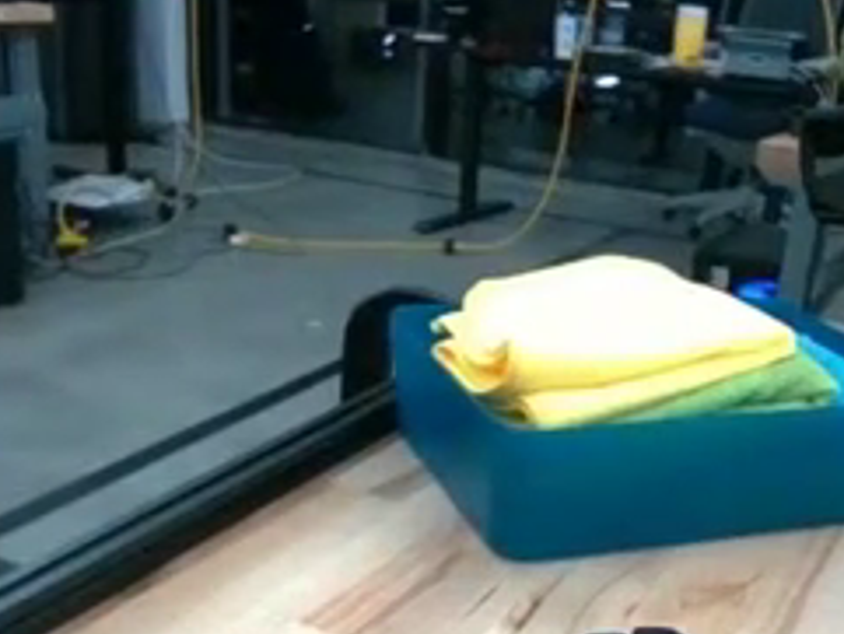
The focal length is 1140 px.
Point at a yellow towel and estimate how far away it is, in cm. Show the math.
Pixel: (565, 331)
Opposite edges: (446, 369), (747, 305)
Span in pixels = sqrt((747 - 446)^2 + (369 - 305)^2) = 308 px
True span ≈ 14.8 cm
Distance from the camera = focal length * true span / span in pixels = 1140 * 14.8 / 308 = 54.8 cm
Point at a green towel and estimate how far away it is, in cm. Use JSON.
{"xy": [793, 383], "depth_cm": 52.8}
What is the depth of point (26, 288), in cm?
343.0
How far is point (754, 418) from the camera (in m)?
0.511
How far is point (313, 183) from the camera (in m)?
4.932
